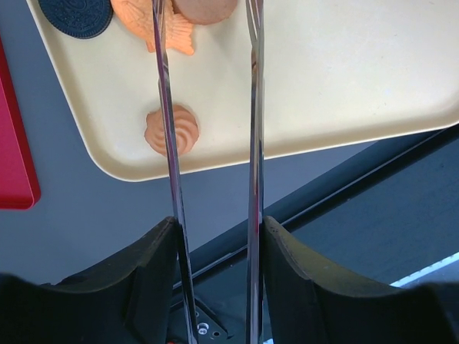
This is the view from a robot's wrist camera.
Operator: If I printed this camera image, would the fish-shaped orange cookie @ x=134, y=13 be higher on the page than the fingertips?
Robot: Yes.
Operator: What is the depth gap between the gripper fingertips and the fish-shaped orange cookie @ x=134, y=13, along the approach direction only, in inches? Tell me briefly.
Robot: About 4.9 inches, forward only.
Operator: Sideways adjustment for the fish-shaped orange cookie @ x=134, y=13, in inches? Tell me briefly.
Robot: I'd say 2.1 inches to the left.
